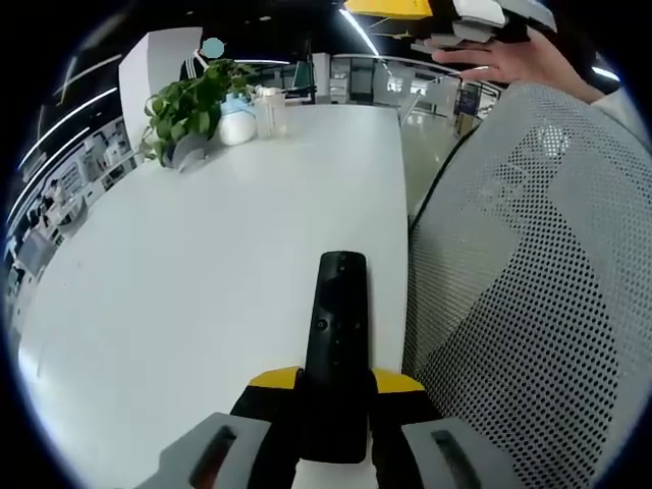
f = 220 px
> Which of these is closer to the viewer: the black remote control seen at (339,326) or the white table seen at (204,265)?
The black remote control
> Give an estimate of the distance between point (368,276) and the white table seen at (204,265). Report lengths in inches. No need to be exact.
6 in
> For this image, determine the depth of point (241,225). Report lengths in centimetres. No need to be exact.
23 cm
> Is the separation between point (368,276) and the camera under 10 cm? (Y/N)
N
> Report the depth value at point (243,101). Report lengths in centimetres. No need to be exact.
41 cm
